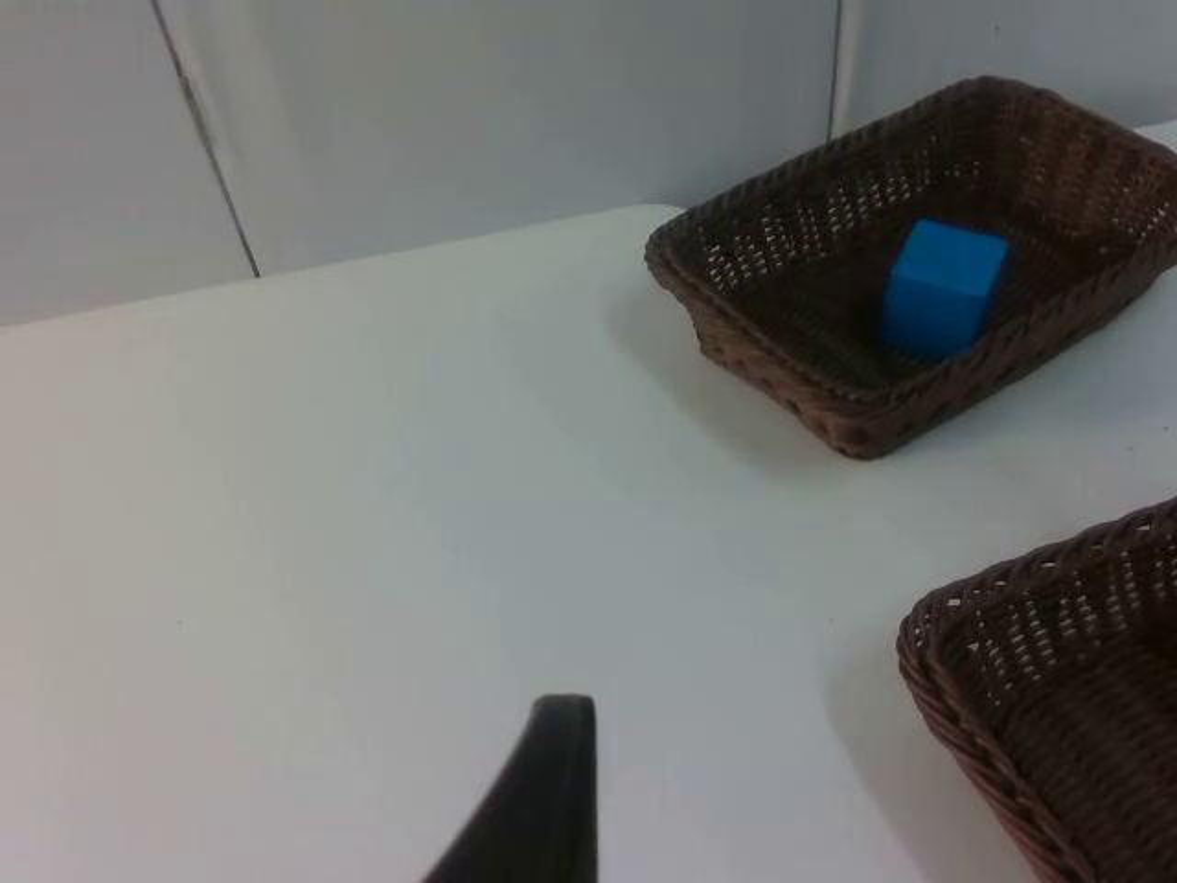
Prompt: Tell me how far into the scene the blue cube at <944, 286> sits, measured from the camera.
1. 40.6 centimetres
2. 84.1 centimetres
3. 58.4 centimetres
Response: 3

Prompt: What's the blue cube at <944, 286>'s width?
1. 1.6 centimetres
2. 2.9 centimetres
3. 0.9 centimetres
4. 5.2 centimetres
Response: 4

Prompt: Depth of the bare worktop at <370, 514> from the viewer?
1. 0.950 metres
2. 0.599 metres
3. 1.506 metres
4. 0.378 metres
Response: 2

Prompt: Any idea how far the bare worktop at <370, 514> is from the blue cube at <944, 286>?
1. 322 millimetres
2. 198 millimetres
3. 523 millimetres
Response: 1

